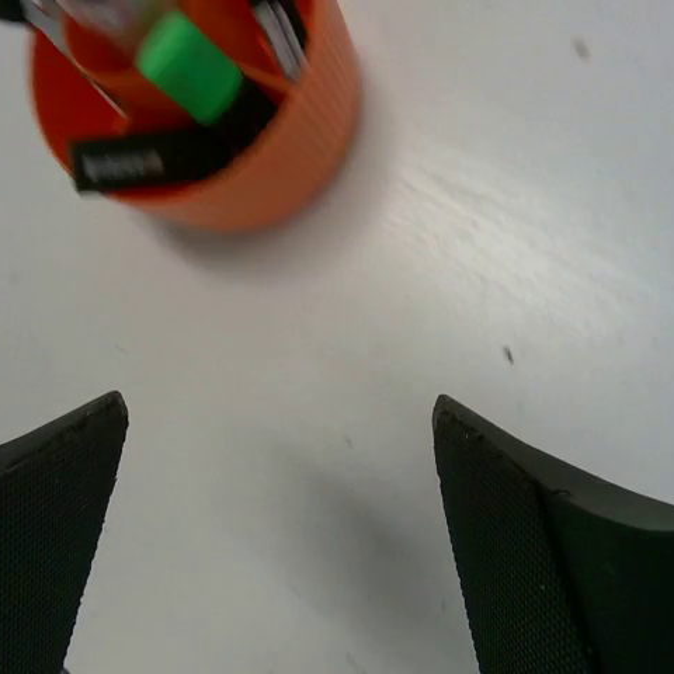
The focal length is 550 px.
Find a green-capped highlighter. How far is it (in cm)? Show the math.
Pixel: (180, 62)
Opposite edges: (181, 106), (228, 57)
Span in the image = √((228 − 181)² + (106 − 57)²) = 68 px
Physical span ≈ 2.6 cm
Depth = focal length × physical span ÷ span in the image = 550 × 2.6 ÷ 68 = 21.0 cm
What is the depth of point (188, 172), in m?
0.24
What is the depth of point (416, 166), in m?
0.29
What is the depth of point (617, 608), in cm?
6.3
